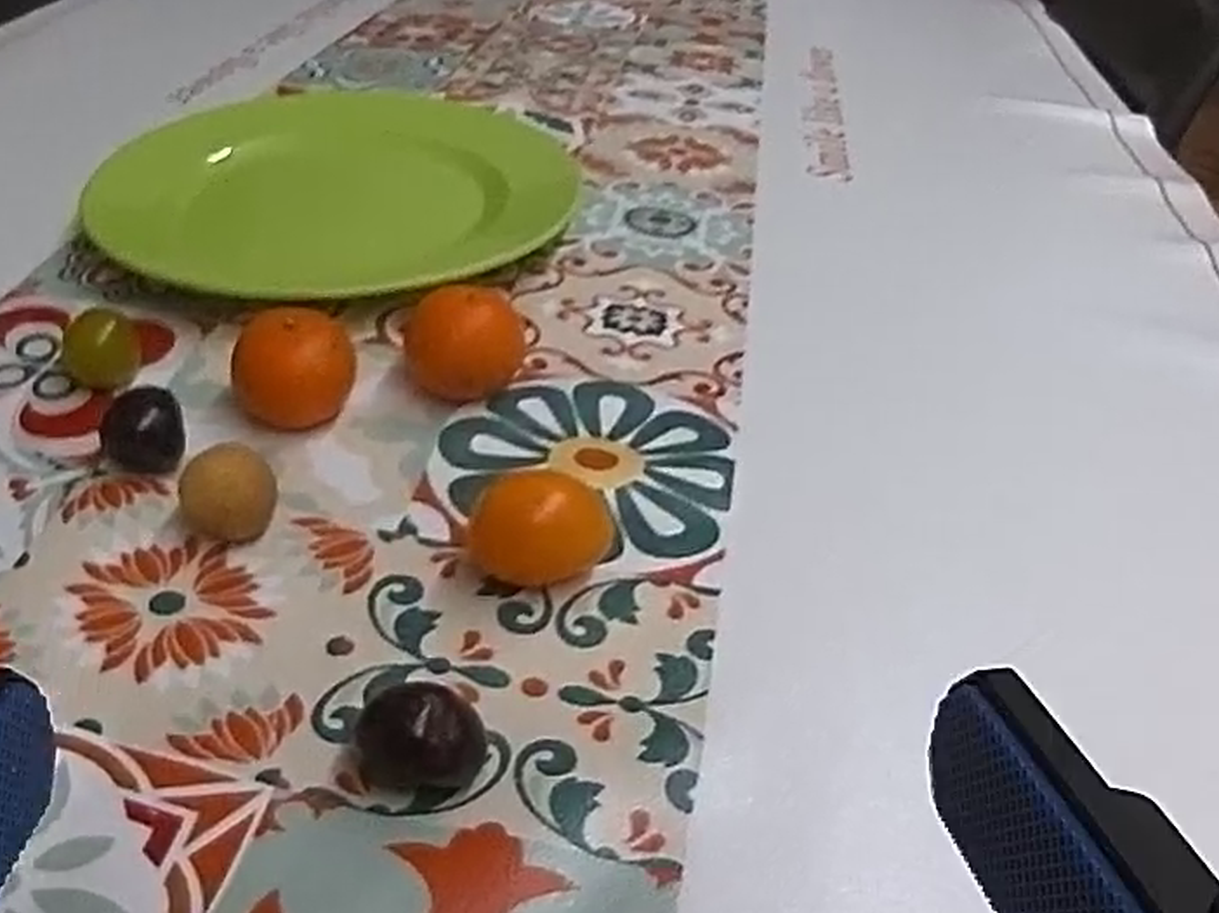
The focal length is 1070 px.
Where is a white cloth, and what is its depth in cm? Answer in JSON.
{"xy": [1042, 424], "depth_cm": 36.1}
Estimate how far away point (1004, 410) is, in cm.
36.7
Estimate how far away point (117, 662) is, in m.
0.257
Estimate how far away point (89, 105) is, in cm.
61.3
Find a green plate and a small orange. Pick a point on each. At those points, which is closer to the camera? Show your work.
Green plate: pixel (318, 198), depth ≈ 48.5 cm
Small orange: pixel (289, 370), depth ≈ 33.0 cm
Compare the depths: 33.0 < 48.5
Closer to the camera: small orange
